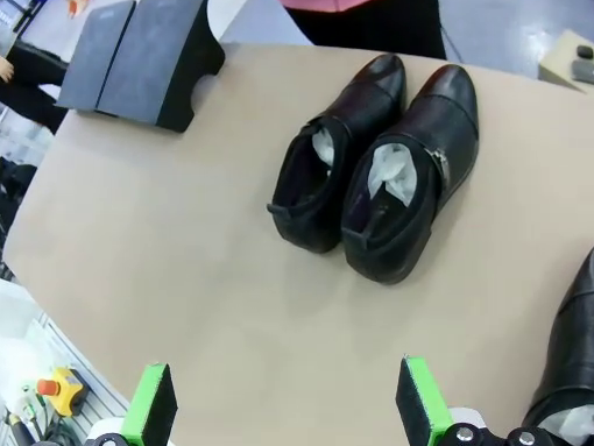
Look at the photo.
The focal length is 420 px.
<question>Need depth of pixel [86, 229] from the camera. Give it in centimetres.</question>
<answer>~71.3 cm</answer>
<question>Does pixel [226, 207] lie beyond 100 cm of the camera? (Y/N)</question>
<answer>N</answer>
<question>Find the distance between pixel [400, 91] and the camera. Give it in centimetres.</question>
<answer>~48.1 cm</answer>
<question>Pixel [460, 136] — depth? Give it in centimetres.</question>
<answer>~41.0 cm</answer>
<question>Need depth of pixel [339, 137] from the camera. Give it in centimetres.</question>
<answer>~41.4 cm</answer>
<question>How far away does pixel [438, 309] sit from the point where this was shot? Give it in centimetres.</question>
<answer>~40.4 cm</answer>
